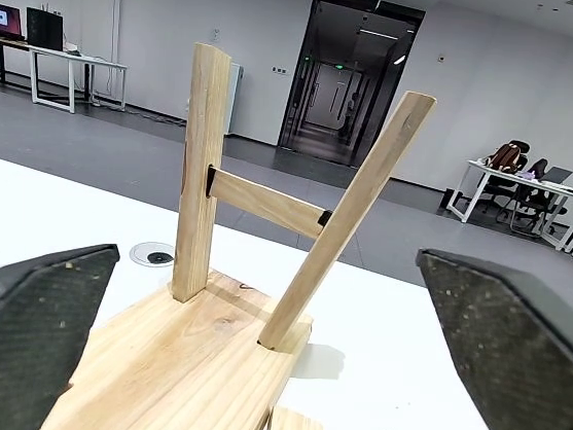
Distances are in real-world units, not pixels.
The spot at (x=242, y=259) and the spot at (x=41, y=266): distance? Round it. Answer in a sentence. Going straight from the spot at (x=242, y=259) to the spot at (x=41, y=266) covers 37 centimetres.
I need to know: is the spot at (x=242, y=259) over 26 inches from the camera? No
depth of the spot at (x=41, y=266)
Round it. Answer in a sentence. Measured from the camera, the spot at (x=41, y=266) is 6 centimetres away.
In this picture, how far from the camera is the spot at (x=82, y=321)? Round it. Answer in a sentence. The spot at (x=82, y=321) sits 7 centimetres from the camera.
